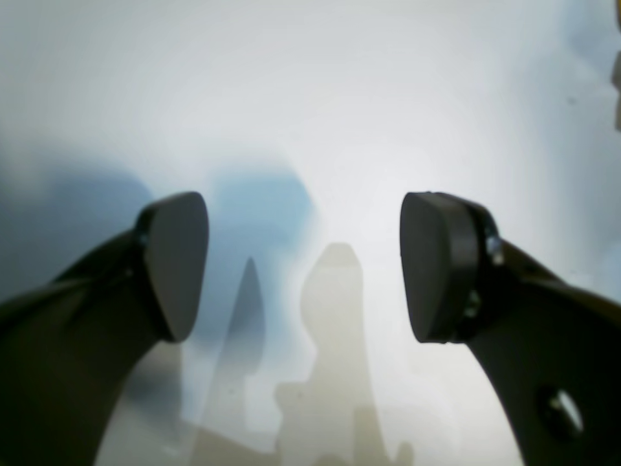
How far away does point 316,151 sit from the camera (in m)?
0.147

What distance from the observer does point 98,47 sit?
153mm

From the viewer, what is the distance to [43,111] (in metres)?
0.150

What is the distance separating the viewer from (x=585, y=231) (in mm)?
145

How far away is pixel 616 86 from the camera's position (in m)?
0.157

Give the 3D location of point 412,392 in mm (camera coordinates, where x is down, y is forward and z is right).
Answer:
(63, 137, 40)

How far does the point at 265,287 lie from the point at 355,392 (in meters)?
0.054

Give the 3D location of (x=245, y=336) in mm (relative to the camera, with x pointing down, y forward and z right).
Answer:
(41, 141, -26)

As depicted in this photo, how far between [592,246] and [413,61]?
4.25 inches

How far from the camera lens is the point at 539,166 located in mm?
148

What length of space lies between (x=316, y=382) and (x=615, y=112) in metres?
0.175

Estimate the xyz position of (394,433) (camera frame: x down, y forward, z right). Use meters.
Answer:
(0.078, 0.135, 0.033)

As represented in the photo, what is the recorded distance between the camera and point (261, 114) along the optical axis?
149 mm

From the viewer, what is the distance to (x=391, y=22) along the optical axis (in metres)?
0.155

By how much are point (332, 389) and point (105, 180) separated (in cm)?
12.6

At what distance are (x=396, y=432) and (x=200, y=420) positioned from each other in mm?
77

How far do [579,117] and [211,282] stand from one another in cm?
17.3

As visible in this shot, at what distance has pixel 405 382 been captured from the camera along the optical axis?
0.137 m
